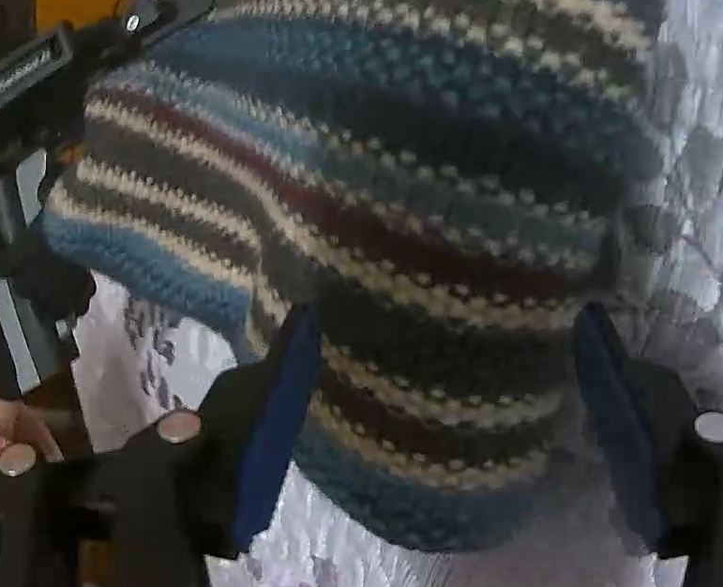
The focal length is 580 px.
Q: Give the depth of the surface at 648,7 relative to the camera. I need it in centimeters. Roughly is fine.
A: It's about 10 centimeters away.
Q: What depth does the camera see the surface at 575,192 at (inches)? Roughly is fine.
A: Roughly 4 inches.
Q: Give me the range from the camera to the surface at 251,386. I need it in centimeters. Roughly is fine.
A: Around 10 centimeters.
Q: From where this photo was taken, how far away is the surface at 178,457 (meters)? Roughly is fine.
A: It's 0.08 meters away.
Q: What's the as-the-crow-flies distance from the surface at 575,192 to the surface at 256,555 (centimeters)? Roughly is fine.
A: Roughly 28 centimeters.
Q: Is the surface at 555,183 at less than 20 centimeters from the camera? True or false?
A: True.
